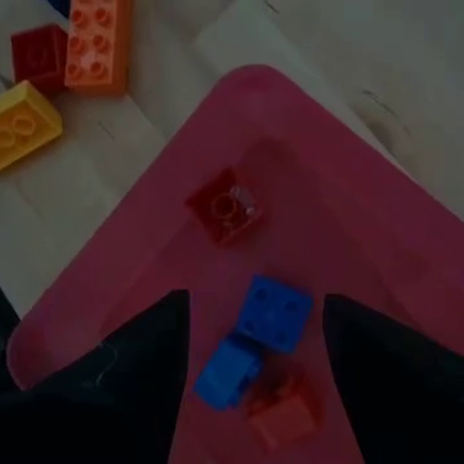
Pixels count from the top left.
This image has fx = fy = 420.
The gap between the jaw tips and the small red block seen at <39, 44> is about 0.233 meters.
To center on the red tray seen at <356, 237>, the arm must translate right.
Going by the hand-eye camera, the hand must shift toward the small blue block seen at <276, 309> down.
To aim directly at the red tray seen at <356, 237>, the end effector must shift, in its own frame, down.
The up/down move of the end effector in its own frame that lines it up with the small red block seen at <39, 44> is 0.075 meters up.
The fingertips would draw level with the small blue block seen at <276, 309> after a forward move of 0.091 meters.
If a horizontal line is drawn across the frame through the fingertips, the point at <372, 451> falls below it.
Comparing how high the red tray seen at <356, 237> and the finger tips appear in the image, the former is higher.
